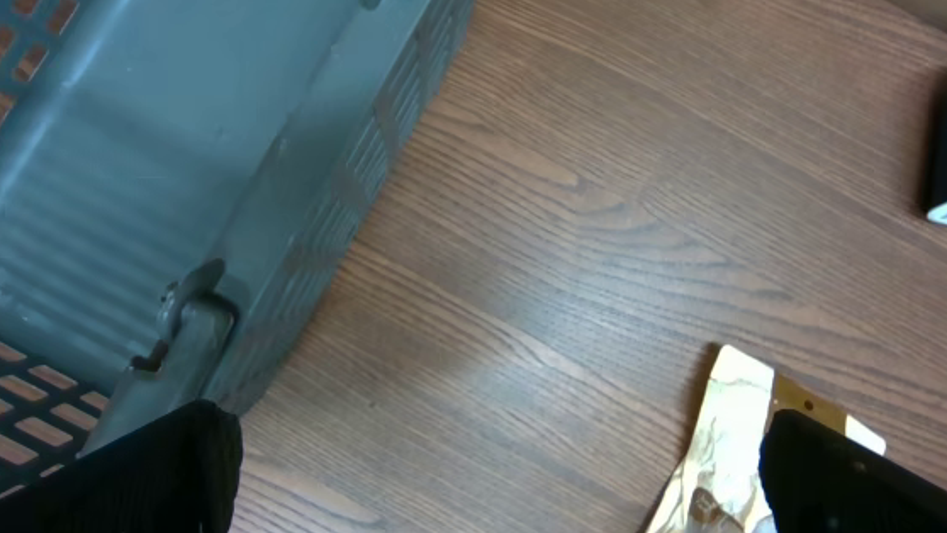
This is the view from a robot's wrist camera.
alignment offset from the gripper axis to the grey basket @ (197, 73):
Left by 0.22 m, up by 0.01 m
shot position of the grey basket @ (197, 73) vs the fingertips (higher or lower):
Higher
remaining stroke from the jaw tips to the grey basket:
0.34 m
